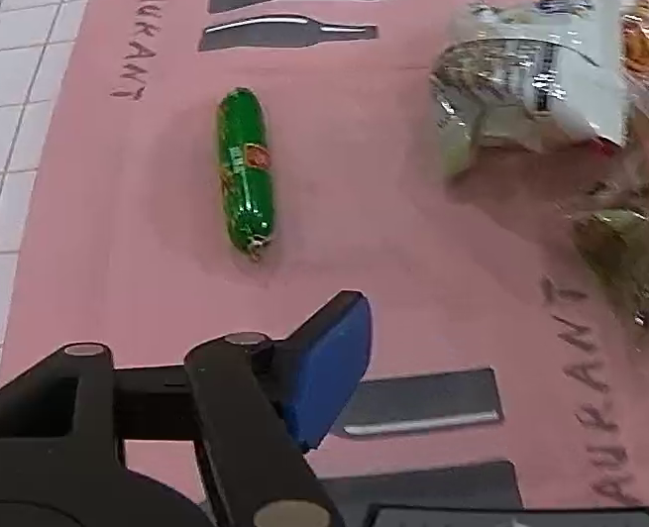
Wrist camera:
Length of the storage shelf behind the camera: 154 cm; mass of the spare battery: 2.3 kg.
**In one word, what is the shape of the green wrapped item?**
Cylindrical

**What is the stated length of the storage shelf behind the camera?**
The stated length of the storage shelf is 154 cm.

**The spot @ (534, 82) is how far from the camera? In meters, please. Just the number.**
0.286

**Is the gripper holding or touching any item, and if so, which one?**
The visible part of the gripper does not appear to be holding or touching any item.

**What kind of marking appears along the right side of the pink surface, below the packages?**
Dark, handwritten-style capital letters are marked along that part of the surface.

